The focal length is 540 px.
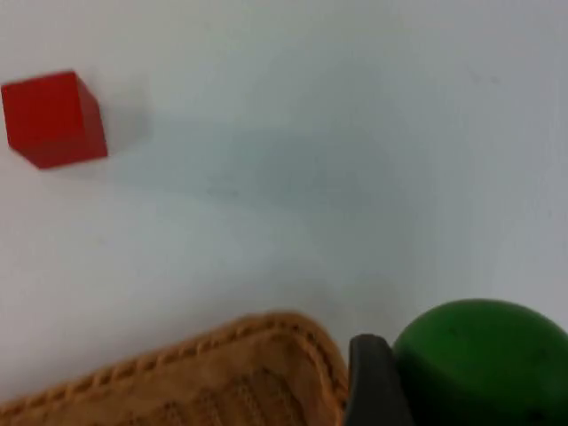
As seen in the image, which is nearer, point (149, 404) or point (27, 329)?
point (149, 404)

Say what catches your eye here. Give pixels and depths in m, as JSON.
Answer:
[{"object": "green ball", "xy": [484, 359], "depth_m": 0.106}]

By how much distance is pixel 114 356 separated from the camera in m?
0.362

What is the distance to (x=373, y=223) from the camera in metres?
0.387

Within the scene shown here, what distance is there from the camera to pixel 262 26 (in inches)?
16.95

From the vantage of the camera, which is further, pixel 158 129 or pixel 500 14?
pixel 500 14

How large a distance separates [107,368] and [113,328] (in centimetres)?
7.2

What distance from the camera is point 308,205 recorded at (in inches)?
15.37

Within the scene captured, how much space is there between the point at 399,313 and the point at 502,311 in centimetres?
26.0

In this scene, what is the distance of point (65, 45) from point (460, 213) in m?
0.326

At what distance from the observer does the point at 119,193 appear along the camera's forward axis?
1.287 feet

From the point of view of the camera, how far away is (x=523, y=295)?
1.224ft

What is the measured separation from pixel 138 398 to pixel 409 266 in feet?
0.646

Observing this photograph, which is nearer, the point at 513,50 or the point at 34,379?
the point at 34,379

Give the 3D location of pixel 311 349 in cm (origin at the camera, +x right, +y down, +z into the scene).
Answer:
(1.6, 6.7, 29.8)

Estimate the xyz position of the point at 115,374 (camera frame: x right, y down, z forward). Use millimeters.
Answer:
(-90, 80, 295)

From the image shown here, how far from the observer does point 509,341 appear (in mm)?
108

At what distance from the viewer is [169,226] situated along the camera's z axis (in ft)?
1.266
